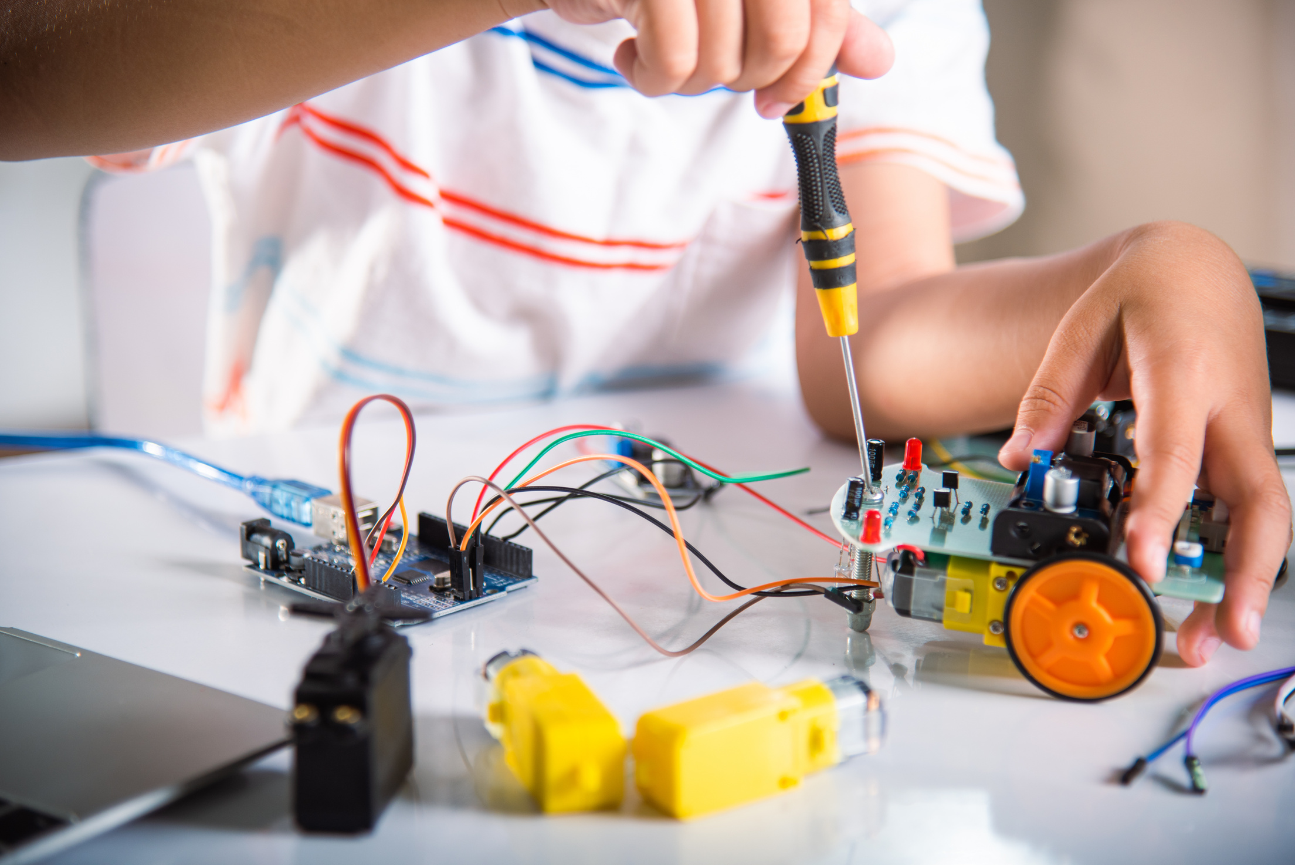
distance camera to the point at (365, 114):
19.5 inches.
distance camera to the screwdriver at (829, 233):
12.3 inches.
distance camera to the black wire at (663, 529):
13.7 inches.
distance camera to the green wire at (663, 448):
14.0 inches.
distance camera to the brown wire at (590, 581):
12.3 inches.
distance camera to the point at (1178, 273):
13.0 inches.
